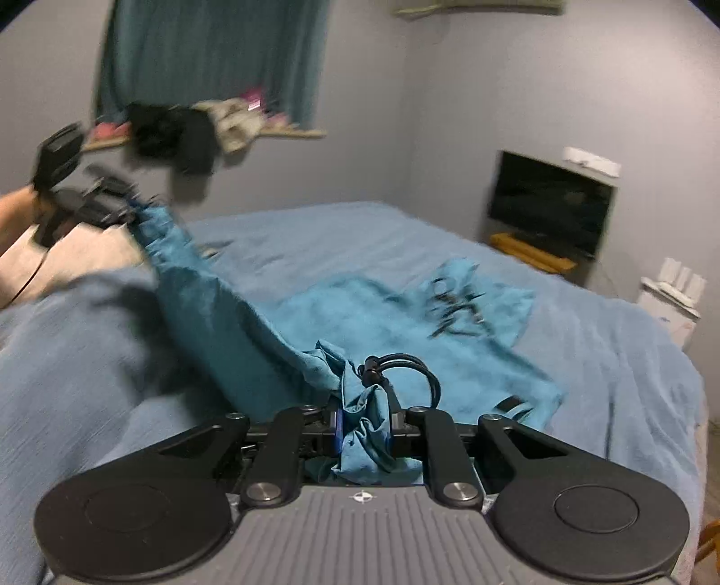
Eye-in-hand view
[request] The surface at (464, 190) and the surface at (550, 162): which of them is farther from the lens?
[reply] surface at (464, 190)
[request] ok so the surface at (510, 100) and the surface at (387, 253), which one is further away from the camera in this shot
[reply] surface at (510, 100)
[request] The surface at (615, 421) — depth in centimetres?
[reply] 46
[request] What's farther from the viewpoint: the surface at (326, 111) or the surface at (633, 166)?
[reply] surface at (326, 111)
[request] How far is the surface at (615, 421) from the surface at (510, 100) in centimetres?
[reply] 214
